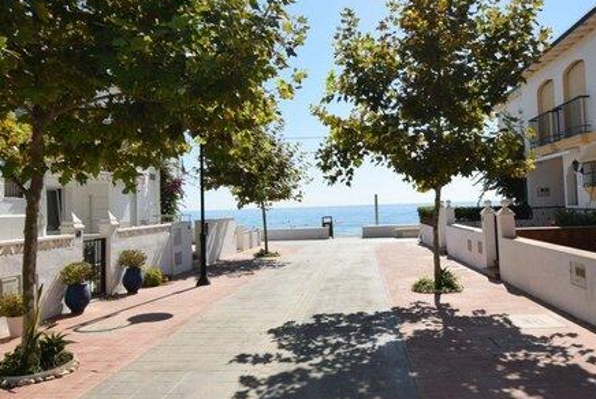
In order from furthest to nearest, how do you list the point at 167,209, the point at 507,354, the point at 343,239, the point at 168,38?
the point at 343,239, the point at 167,209, the point at 507,354, the point at 168,38

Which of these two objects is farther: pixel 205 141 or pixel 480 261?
pixel 480 261

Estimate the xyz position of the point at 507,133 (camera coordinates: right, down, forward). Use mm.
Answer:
(4777, -1509, 11484)

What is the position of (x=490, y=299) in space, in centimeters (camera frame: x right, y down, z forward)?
(415, 216, 1100)

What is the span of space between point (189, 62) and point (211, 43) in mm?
723

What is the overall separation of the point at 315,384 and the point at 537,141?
18.1 meters

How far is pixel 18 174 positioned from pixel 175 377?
329cm

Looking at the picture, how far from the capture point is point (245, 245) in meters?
30.6

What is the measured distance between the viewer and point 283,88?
7.02 m

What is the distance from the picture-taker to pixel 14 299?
9.44m

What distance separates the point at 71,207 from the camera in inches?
820

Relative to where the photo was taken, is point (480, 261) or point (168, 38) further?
point (480, 261)

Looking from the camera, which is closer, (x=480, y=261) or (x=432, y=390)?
(x=432, y=390)

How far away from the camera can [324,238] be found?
37625 mm

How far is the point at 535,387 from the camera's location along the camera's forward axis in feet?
18.9

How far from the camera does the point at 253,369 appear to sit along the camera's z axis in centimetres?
704

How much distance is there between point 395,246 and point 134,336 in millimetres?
19380

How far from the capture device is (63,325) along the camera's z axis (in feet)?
33.8

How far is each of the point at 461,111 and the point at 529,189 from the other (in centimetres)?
1448

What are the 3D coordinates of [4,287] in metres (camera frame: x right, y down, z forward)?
(-5.28, 1.59, 9.76)

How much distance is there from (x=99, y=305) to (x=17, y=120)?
17.9ft

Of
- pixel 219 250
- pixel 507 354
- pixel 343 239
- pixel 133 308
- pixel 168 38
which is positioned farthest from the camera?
pixel 343 239

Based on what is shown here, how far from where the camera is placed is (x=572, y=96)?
61.3 feet
